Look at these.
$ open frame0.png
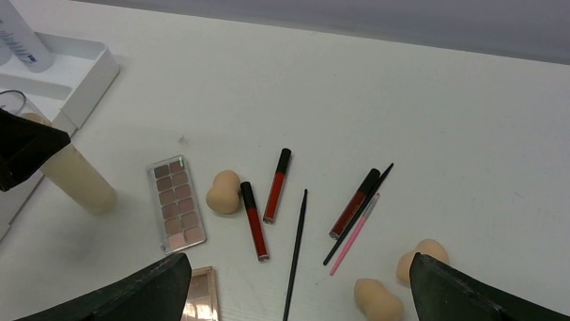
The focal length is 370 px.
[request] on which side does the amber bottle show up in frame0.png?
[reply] left
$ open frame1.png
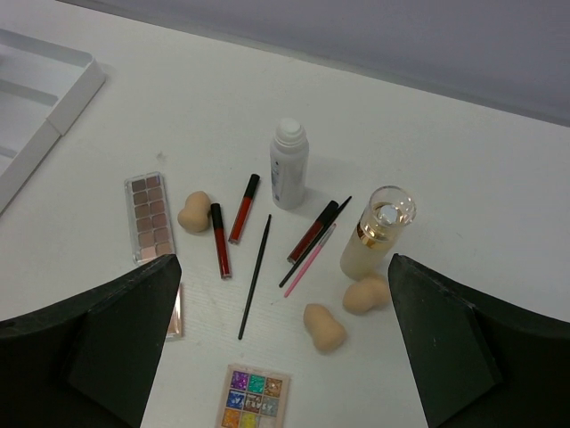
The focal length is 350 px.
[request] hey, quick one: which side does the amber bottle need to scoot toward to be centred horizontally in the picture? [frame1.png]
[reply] left
